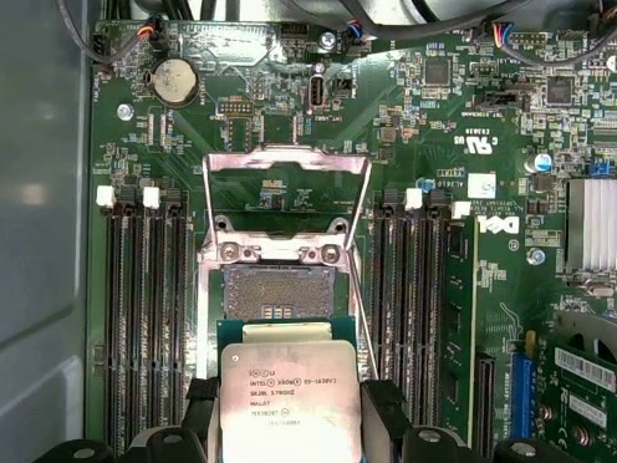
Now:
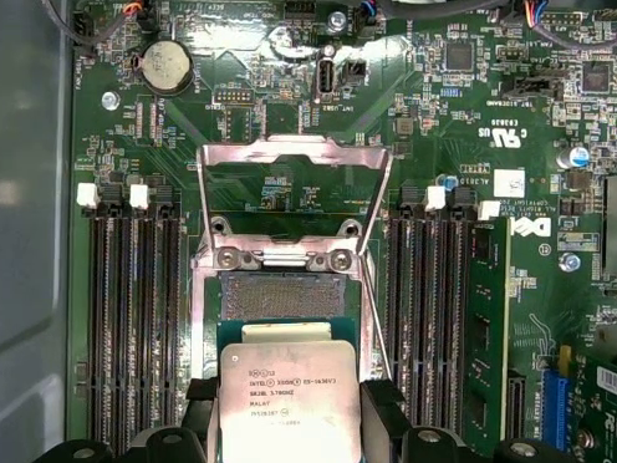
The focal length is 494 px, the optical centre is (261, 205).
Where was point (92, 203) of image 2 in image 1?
[110, 203]
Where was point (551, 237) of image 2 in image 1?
[519, 233]
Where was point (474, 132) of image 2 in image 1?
[450, 140]
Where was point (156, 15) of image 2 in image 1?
[165, 36]
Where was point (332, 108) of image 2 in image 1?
[323, 119]
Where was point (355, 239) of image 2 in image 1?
[342, 235]
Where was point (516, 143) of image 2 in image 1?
[488, 150]
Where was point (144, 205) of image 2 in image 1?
[156, 205]
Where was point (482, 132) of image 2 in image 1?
[457, 140]
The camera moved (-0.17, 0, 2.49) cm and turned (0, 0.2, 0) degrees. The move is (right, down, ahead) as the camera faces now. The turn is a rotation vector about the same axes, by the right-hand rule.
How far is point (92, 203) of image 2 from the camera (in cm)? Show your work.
Match in image 1: (110, 203)
Lens distortion: small
With the camera's turn undone = (110, 203) rotated by (0, -0.2, 0) degrees = (108, 203)
Disparity in x = 108 - 92 = 16 px
Pixels from centre = 108 - 261 = -153 px
Depth = (focal length * move right - pixels from centre * move ahead) / disparity = (494 * (-0.17) - (-153) * 2.49) / 16 = (-83.98 - (-380.97)) / 16 = 296.99 / 16 = 18.6 cm
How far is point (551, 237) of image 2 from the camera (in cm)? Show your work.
Match in image 1: (519, 233)
Lens distortion: small
With the camera's turn undone = (519, 233) rotated by (0, -0.2, 0) degrees = (517, 233)
Disparity in x = 517 - 551 = -34 px
Pixels from centre = 517 - 261 = 256 px
Depth = (focal length * move right - pixels from centre * move ahead) / disparity = (494 * (-0.17) - 256 * 2.49) / (-34) = (-83.98 - 637.44) / (-34) = -721.42 / (-34) = 21.2 cm
